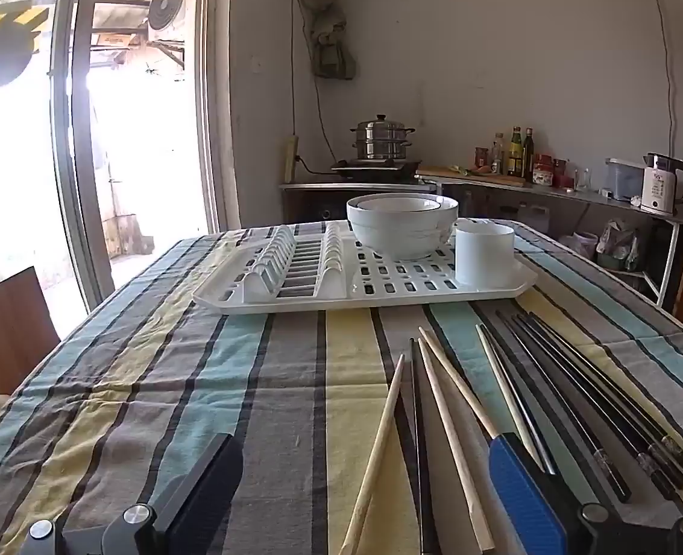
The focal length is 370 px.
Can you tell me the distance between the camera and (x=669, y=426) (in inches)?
6.83

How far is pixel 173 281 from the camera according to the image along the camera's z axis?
0.504 metres

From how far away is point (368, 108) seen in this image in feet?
6.254

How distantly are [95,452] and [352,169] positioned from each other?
5.005ft

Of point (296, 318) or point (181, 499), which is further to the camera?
point (296, 318)

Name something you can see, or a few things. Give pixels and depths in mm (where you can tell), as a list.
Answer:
- cup (484,253): 374 mm
- bench (143,398): 251 mm
- white drying rack (372,289)

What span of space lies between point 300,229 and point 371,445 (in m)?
0.564

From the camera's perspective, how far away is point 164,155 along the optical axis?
2712 mm

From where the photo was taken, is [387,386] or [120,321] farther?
[120,321]

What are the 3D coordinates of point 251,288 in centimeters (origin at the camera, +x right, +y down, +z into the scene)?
(-9.4, 1.0, 38.0)

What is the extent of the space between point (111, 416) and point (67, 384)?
8.9 centimetres

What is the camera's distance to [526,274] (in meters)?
0.403

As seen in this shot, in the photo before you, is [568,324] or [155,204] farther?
[155,204]

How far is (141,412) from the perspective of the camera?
0.235 meters

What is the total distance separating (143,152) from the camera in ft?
9.052

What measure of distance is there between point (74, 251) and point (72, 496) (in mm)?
1156

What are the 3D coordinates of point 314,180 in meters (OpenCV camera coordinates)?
(-0.134, -0.476, 1.762)

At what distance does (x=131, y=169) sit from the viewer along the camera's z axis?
2.801 metres
